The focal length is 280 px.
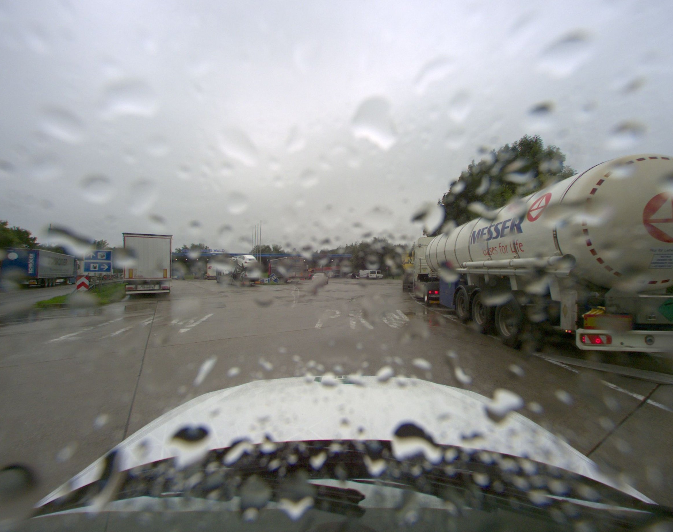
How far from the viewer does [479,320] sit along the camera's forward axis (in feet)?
23.5

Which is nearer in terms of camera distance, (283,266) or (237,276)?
(237,276)

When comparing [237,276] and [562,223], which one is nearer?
[562,223]

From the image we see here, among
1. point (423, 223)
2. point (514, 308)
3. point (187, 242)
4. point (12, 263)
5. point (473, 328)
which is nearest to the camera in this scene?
point (514, 308)

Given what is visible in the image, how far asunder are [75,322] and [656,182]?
22.1 meters

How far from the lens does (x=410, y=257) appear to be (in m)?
21.3

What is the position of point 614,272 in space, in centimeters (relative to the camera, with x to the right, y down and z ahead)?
(397, 10, 405)

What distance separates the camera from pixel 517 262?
5507 mm

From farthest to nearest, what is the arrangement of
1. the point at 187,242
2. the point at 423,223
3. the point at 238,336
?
the point at 423,223 → the point at 187,242 → the point at 238,336

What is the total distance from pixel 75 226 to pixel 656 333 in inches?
862

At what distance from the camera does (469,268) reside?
8.19 metres

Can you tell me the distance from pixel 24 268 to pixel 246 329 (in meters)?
35.6

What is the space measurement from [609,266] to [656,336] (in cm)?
104

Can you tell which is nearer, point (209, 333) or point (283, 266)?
point (209, 333)

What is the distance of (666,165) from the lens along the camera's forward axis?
4.02 metres

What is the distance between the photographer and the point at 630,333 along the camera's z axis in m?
3.85

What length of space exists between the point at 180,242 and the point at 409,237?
16.1 metres

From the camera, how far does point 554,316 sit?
4.01 metres

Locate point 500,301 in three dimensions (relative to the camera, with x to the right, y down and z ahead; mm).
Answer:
(3460, 740, 5961)

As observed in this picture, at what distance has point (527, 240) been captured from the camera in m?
5.28

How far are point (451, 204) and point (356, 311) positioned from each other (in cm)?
1504

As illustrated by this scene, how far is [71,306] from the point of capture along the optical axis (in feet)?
48.8

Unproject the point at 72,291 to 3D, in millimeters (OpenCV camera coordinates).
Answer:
(-14507, 1405, 15034)
